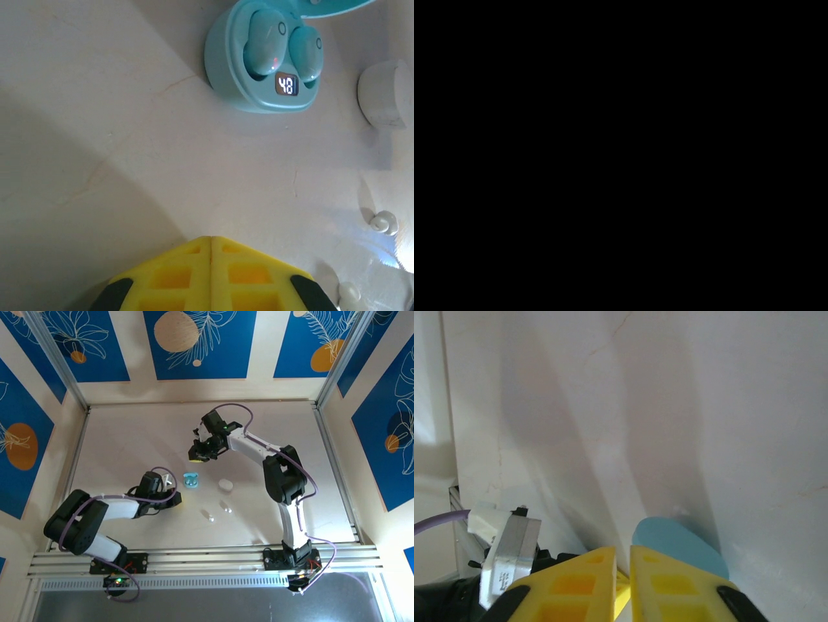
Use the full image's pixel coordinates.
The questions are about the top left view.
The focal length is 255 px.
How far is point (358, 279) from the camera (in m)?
0.195
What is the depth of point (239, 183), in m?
0.107
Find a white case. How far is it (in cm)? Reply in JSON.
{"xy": [383, 94], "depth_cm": 17.0}
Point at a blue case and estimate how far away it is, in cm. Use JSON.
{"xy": [223, 68], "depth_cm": 8.2}
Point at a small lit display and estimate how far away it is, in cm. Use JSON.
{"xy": [286, 85], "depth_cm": 9.6}
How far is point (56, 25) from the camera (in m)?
0.064
